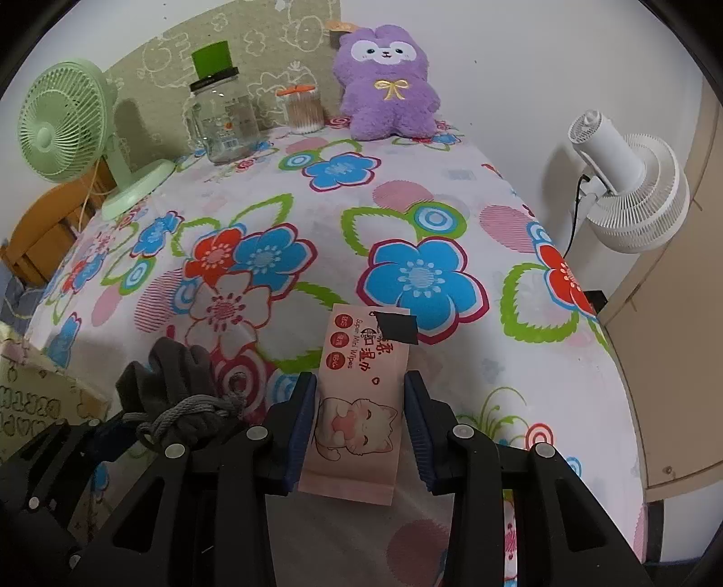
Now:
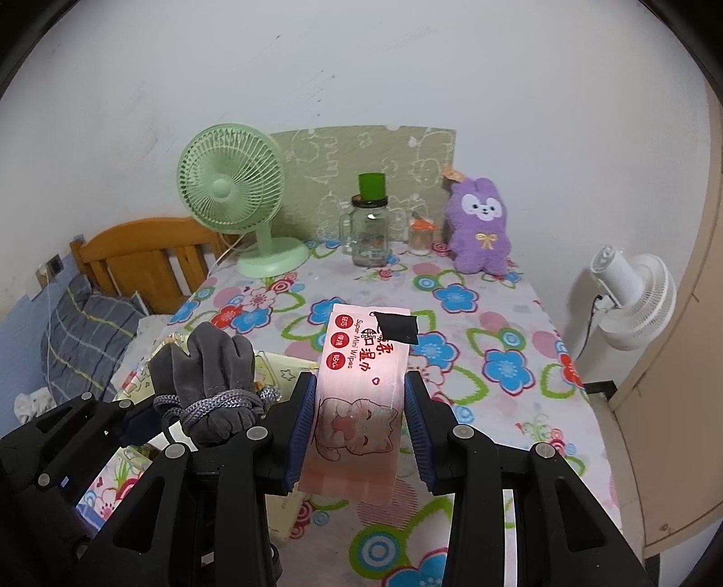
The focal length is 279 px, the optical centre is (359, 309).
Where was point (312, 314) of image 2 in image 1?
[138, 243]
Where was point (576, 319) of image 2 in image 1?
[556, 209]
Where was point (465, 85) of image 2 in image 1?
out of view
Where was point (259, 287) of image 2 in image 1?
[110, 228]
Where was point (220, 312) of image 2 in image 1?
[72, 272]
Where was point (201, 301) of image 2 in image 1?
[65, 265]
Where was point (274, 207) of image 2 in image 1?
[100, 135]
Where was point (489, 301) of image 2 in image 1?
[399, 167]
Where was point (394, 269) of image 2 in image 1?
[260, 156]
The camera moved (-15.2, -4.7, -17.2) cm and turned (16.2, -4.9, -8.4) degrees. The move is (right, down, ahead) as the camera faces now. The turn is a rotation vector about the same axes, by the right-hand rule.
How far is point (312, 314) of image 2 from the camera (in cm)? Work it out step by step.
In image 1: (138, 243)
Lens distortion: too large to triangulate
Depth ≈ 45.2 cm
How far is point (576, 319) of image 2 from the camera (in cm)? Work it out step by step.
In image 1: (556, 209)
Lens distortion: too large to triangulate
Depth ≈ 74.2 cm
